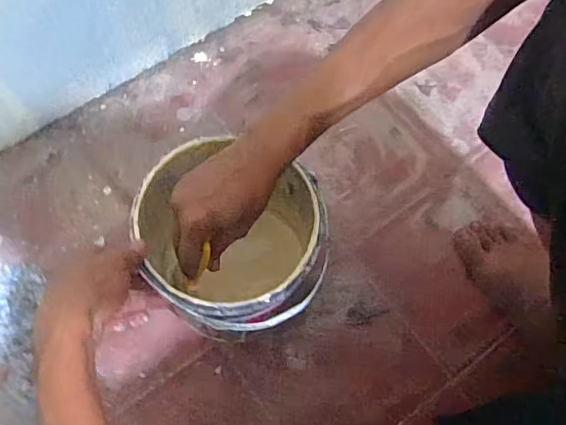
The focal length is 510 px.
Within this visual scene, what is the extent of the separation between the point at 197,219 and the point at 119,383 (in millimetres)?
288

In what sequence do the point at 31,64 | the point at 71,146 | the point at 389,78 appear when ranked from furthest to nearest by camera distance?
the point at 71,146
the point at 31,64
the point at 389,78

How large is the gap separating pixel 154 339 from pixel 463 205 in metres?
0.44

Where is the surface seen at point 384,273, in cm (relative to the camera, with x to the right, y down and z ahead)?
(12.9, 7.8, 65.0)

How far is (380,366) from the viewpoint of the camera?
23.68 inches

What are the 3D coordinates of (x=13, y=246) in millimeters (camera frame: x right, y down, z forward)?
(-348, 44, 644)

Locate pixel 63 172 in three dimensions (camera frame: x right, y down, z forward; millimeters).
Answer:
(-300, -55, 688)

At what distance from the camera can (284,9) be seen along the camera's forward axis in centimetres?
82.1

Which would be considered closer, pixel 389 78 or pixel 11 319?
pixel 389 78

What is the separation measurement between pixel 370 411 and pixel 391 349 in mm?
75

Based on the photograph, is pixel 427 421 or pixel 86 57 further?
pixel 86 57

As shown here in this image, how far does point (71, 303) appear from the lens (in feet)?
1.14

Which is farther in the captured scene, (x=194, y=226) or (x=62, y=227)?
(x=62, y=227)

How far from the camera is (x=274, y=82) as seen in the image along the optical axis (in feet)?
2.46

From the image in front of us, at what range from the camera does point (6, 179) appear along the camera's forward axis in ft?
2.22

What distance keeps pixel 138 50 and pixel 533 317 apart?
2.040ft

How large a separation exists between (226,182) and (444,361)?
0.35 meters

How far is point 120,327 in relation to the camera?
44.8 cm

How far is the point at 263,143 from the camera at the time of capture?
1.391 ft

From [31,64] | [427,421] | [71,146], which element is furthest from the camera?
[71,146]

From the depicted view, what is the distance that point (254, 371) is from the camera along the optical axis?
0.60 metres

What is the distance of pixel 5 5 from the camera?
551 millimetres

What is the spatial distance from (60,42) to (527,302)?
25.56 inches
